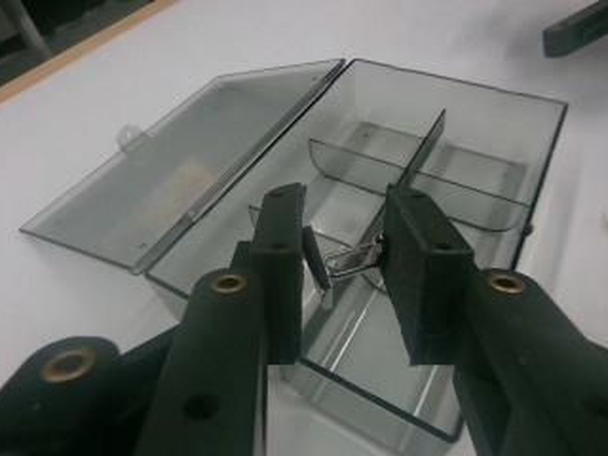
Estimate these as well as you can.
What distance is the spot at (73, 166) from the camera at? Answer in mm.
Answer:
284
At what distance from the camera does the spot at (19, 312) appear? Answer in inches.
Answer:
8.2
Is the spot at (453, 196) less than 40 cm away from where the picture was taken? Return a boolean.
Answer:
True
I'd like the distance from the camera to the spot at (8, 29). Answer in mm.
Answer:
1500
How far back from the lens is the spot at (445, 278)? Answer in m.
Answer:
0.077
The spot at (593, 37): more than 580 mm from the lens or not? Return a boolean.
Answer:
False
